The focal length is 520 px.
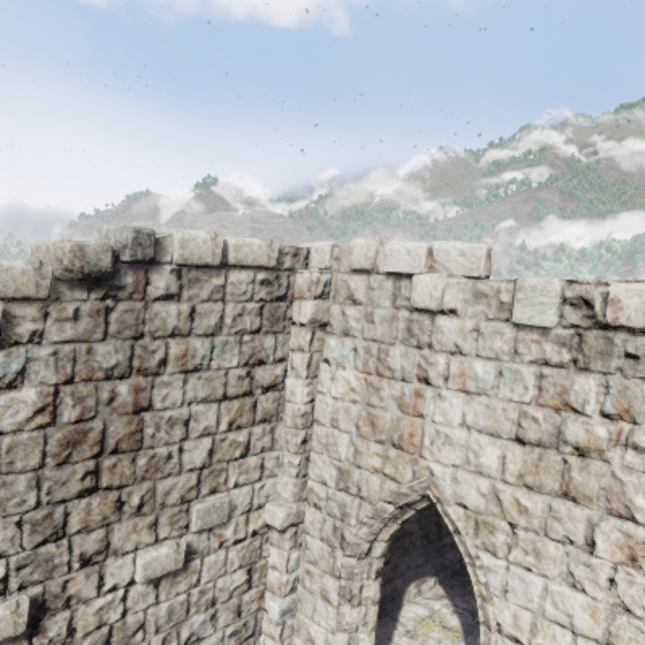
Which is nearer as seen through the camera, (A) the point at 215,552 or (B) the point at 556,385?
(B) the point at 556,385

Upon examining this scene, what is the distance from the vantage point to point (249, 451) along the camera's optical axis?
6.87 metres

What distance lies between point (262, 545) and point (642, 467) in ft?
16.5

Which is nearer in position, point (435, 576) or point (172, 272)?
point (172, 272)

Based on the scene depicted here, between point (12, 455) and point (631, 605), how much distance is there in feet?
19.3

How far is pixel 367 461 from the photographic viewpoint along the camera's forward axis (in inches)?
256

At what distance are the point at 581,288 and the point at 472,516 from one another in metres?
2.63

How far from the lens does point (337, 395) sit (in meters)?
6.90

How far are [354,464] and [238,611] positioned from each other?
2.83 meters

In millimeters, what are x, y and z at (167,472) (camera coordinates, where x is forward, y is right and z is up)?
(6030, -1843, -1816)

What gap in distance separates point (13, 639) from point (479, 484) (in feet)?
16.5

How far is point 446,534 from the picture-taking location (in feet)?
37.0

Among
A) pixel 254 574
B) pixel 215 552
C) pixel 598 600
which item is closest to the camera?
pixel 598 600

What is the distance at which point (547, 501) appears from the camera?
492 cm

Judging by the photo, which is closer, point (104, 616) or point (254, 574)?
point (104, 616)

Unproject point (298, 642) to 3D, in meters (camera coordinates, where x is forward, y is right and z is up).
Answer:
(7.35, -0.36, -4.82)

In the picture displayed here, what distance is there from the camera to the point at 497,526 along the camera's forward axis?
208 inches

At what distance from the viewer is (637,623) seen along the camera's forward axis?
4.38 metres

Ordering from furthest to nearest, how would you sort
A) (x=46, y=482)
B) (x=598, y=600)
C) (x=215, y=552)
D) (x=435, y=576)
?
(x=435, y=576), (x=215, y=552), (x=46, y=482), (x=598, y=600)

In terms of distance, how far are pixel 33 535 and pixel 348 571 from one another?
3805mm

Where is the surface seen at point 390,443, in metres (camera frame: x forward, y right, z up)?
(6.26, 0.84, -1.52)

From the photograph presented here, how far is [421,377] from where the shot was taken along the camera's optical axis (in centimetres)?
600

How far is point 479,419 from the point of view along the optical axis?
216 inches
